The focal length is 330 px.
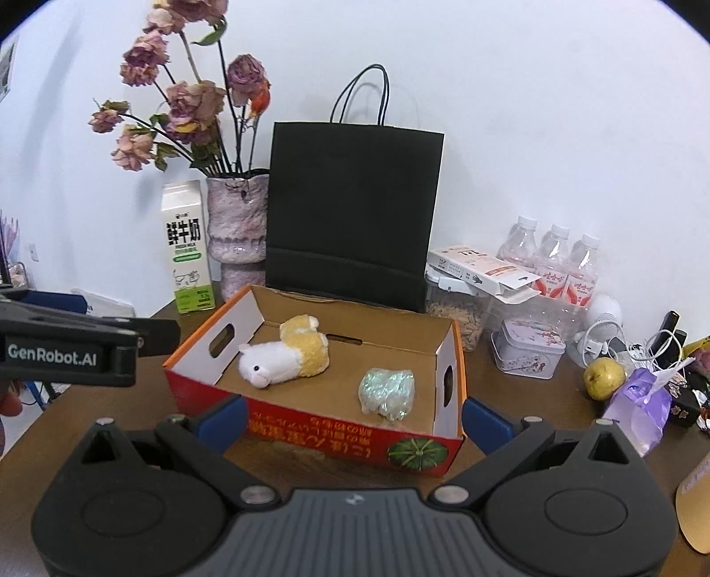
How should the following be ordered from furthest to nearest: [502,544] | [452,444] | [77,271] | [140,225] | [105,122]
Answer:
[77,271] → [140,225] → [105,122] → [452,444] → [502,544]

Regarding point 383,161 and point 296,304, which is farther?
point 296,304

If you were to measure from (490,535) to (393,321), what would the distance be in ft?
1.471

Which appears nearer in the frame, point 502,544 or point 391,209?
point 502,544

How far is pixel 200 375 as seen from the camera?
37.8 cm

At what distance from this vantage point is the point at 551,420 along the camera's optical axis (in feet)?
1.287

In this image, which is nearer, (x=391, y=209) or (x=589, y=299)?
(x=391, y=209)

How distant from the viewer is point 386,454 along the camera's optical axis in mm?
309

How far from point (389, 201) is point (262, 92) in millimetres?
221

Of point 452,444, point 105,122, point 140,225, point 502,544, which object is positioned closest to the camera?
point 502,544

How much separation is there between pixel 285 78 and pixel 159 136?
0.243 metres

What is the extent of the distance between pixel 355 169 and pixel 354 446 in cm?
34.9

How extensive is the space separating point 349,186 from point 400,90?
0.203 metres

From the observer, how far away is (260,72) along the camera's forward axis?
316 millimetres

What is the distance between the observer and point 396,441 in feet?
0.968

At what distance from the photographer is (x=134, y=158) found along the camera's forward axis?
365 mm

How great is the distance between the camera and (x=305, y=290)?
1.734 feet

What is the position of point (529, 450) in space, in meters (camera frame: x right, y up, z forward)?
(0.043, -0.032, 0.069)

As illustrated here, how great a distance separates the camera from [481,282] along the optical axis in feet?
1.406

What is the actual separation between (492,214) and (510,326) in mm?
189

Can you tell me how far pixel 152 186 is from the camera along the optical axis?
24.86 inches

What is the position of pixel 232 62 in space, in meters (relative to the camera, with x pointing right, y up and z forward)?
(-0.158, 0.331, 0.306)

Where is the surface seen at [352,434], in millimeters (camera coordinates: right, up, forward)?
(-4, -108, 301)
